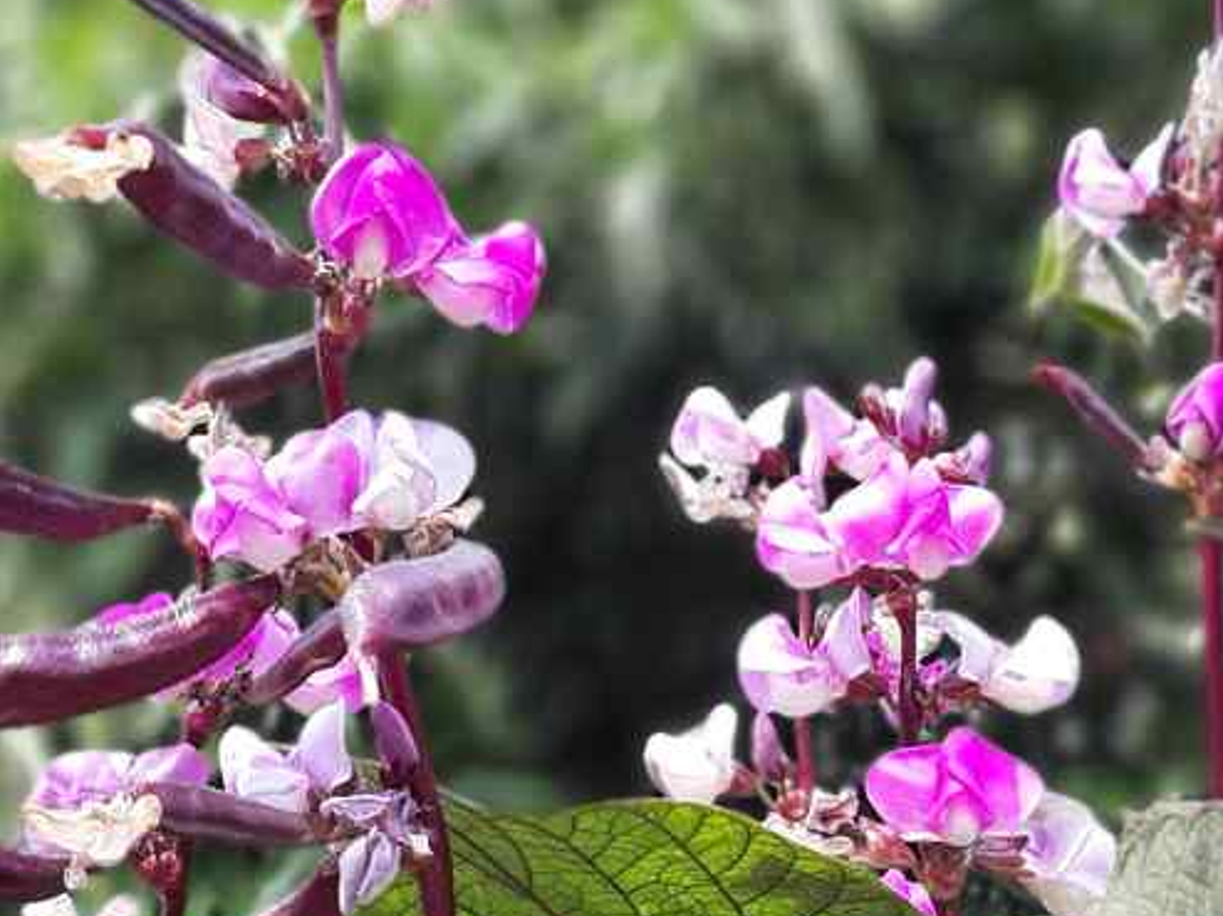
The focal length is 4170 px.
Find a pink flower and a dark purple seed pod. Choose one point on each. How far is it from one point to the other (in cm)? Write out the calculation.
Pink flower: pixel (954, 790), depth ≈ 64.9 cm
Dark purple seed pod: pixel (43, 664), depth ≈ 64.1 cm
Gap in the image plane ≈ 14.2 cm
Depth gap = 64.9 - 64.1 = 0.8 cm
Total distance = √(gap in the image plane² + depth gap²) = √(14.2² + 0.8²) = 14.2 cm
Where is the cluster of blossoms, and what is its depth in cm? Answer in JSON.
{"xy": [907, 793], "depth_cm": 64.9}
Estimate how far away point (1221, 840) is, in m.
0.673
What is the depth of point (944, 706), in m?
0.688
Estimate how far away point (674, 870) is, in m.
0.646
